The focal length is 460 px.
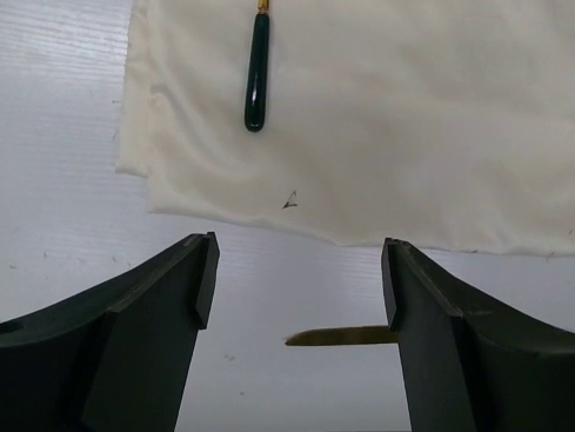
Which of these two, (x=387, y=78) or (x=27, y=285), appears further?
(x=27, y=285)

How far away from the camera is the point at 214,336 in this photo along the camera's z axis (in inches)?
16.16

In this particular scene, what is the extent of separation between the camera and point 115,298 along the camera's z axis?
96 mm

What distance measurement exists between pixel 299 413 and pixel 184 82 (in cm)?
31.8

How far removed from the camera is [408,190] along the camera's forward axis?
37.4 cm

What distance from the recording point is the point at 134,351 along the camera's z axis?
0.317ft

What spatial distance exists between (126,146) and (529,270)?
369 mm

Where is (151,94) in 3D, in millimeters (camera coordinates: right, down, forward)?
(-98, -88, 336)

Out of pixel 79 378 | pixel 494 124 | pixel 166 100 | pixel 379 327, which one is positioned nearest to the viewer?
pixel 79 378

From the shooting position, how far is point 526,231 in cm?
40.3

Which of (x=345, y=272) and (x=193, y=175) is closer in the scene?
(x=193, y=175)

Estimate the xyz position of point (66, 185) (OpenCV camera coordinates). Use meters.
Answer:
(-0.166, -0.023, 0.355)

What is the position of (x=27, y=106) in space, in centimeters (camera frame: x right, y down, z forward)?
(-18.5, -7.8, 33.5)

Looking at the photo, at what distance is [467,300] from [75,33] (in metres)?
0.328

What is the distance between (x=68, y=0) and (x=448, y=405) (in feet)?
1.126

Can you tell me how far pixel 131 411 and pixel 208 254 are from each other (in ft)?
0.212

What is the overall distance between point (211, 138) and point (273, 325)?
17.4cm

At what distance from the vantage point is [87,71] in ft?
1.085

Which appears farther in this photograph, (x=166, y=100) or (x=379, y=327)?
(x=379, y=327)

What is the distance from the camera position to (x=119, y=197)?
36.2 cm

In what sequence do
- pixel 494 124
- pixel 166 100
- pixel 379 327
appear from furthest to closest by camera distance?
pixel 379 327, pixel 494 124, pixel 166 100

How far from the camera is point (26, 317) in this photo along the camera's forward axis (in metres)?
0.088

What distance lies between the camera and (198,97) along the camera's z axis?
13.26 inches
